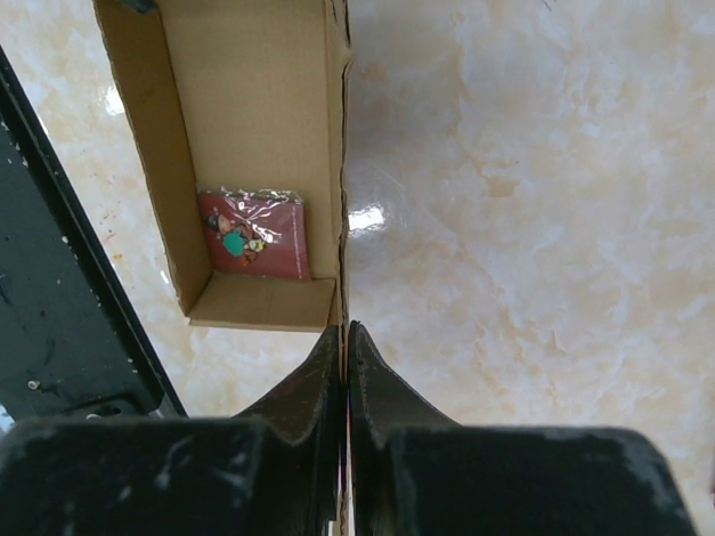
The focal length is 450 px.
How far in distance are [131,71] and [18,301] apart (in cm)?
20.2

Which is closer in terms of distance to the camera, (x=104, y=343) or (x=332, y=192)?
(x=332, y=192)

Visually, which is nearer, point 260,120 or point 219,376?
point 260,120

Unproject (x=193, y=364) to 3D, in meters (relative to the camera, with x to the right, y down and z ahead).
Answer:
(-0.129, 0.076, 0.349)

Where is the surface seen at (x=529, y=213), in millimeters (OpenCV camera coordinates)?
(119, -37, 309)

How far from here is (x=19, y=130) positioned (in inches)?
11.03

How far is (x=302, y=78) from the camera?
257 mm

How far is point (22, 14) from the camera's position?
25.6 centimetres

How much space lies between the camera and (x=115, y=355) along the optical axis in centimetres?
34.1

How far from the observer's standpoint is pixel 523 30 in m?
0.265

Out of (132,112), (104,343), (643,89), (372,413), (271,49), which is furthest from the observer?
(104,343)

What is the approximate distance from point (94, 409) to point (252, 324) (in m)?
0.182

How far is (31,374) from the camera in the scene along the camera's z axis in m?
0.340

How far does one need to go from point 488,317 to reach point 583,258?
0.262 feet

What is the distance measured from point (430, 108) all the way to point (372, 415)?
24.3cm

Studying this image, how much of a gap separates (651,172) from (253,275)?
0.279m

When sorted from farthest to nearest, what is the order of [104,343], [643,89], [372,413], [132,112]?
[104,343] → [643,89] → [132,112] → [372,413]

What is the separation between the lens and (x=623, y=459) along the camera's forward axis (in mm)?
32

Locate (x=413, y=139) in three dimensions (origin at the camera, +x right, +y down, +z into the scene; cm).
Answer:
(3.6, -8.2, 28.8)

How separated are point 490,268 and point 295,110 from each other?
6.82 inches

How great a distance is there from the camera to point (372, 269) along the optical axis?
0.322m

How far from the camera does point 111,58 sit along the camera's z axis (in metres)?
0.214

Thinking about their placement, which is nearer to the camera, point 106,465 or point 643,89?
point 106,465
